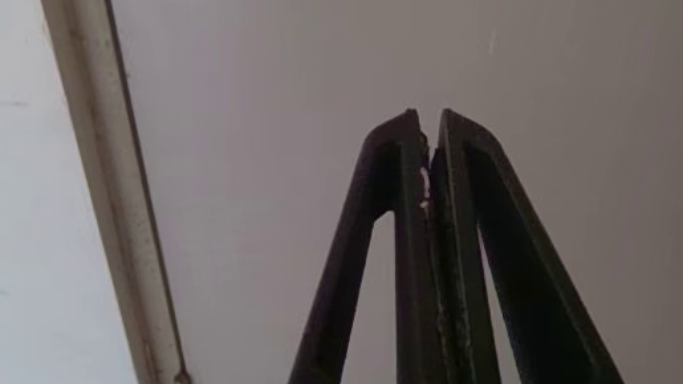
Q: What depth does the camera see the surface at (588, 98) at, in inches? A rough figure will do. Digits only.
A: 24
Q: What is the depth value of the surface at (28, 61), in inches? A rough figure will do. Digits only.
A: 23
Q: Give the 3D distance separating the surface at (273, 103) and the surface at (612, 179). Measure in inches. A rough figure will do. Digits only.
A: 10
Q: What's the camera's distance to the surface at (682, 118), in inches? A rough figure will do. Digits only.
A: 24
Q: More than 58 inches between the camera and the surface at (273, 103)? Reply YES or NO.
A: NO
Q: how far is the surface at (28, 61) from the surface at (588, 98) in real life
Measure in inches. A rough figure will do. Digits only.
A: 15
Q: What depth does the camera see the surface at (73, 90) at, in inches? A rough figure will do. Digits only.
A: 24
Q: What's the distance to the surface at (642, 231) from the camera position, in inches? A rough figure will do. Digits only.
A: 27
